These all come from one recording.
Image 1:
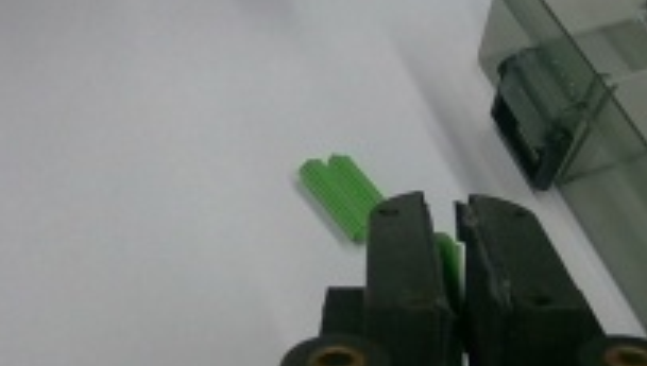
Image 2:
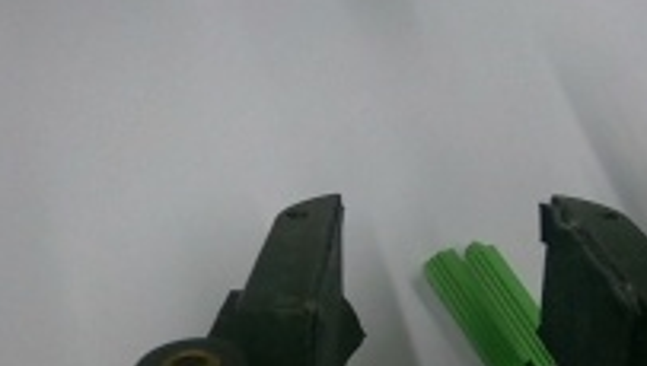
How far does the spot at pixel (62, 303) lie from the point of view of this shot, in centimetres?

about 12.3 centimetres

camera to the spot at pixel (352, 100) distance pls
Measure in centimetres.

about 14.3 centimetres

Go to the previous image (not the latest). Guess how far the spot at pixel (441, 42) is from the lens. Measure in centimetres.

about 21.2 centimetres

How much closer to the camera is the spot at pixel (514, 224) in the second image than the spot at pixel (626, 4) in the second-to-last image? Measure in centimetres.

8.2 centimetres

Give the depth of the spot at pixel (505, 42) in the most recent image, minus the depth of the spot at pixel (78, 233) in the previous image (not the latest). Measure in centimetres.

-2.4 centimetres

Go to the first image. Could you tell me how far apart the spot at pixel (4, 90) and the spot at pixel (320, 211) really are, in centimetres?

about 9.4 centimetres

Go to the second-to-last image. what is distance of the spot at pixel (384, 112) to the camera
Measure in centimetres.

about 19.6 centimetres

